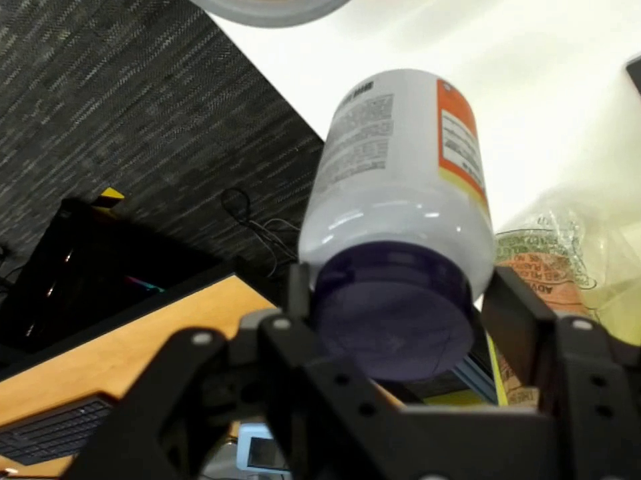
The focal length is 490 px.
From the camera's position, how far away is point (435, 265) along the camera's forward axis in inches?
5.29

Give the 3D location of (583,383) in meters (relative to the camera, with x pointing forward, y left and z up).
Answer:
(0.094, -0.050, -0.027)

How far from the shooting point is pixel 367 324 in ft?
0.454

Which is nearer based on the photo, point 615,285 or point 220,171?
point 615,285

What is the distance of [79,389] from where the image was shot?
2.453 ft

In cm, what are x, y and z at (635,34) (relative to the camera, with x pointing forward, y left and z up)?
(24.6, -15.6, 10.2)

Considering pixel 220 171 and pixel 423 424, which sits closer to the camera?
pixel 423 424

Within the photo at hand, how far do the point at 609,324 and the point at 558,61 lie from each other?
146 mm

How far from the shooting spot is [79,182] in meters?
1.436

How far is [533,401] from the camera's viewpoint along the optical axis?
28.1cm

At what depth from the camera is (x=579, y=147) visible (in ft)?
0.972

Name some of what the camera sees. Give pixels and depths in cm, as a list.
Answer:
- white bottle (397, 167): 14.8 cm
- purple cap (394, 340): 14.1 cm

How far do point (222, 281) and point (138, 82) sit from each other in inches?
32.96

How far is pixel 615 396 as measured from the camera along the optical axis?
91 mm

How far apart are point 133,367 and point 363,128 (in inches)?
24.42

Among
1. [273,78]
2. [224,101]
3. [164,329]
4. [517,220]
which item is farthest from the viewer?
[224,101]

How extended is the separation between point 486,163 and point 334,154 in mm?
173

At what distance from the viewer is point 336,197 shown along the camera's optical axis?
0.489 ft
